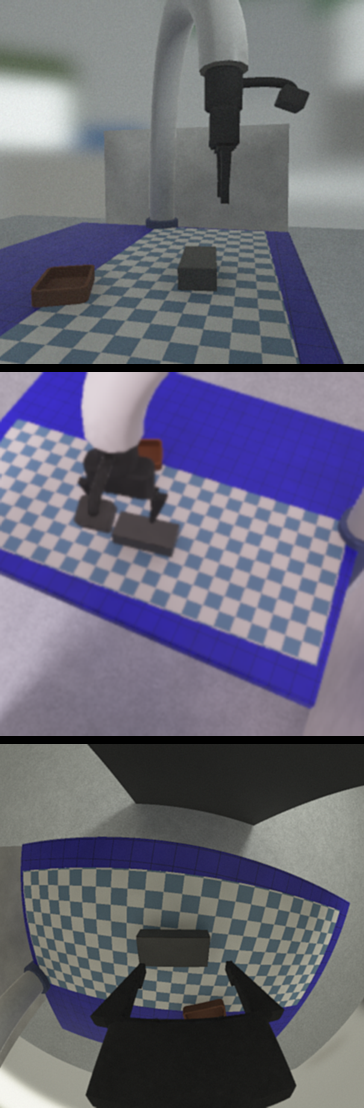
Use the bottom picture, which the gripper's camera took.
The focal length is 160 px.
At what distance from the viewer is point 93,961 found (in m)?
0.284

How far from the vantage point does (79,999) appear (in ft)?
1.075

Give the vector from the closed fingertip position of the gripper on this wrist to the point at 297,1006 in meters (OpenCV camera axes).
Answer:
(0.334, 0.198, 0.205)

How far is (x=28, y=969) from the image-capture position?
27.5 centimetres

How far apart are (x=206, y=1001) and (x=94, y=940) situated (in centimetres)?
25.5

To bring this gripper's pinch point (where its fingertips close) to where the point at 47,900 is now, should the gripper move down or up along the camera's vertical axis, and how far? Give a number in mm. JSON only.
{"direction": "up", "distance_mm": 87}

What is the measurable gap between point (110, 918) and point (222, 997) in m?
0.267

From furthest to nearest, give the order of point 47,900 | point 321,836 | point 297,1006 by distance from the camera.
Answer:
point 321,836 → point 297,1006 → point 47,900

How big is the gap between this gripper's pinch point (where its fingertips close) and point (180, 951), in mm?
91

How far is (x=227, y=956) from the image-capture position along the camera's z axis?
0.921ft

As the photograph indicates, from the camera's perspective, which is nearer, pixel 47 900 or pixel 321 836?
pixel 47 900

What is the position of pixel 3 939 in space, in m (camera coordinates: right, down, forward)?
(-0.533, 0.042, 0.280)

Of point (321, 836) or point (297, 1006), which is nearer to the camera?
point (297, 1006)

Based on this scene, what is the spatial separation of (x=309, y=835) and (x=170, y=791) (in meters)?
1.067

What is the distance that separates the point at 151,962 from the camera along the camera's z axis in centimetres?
24.6

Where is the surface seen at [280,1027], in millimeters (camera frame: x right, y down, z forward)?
(316, 325, 387)

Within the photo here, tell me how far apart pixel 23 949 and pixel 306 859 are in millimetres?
1699

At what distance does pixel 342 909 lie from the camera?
251 millimetres

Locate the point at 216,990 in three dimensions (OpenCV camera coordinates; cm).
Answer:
(7.0, 12.9, 30.9)

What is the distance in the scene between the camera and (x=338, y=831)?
0.805 metres

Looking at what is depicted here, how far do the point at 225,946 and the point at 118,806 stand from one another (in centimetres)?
109.0

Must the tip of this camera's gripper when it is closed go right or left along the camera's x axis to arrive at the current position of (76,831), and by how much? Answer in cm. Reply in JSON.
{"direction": "left", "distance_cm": 75.0}

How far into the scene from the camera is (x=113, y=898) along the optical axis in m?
0.242

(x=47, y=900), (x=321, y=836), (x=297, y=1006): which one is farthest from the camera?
(x=321, y=836)

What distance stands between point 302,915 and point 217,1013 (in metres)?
0.280

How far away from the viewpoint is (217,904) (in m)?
0.247

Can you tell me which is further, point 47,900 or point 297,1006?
point 297,1006
